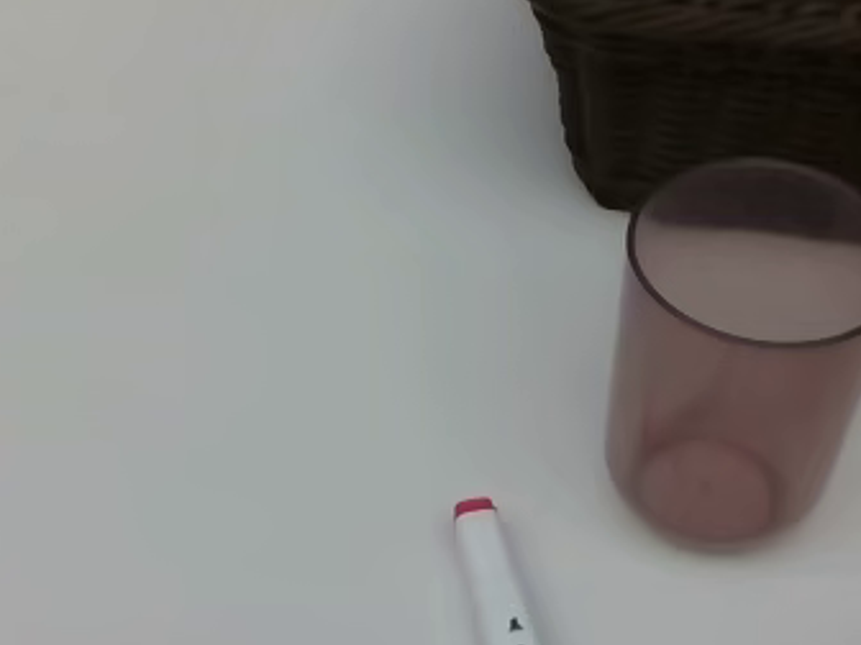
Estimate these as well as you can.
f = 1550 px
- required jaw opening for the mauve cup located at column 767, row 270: 58 mm
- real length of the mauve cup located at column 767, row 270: 98 mm
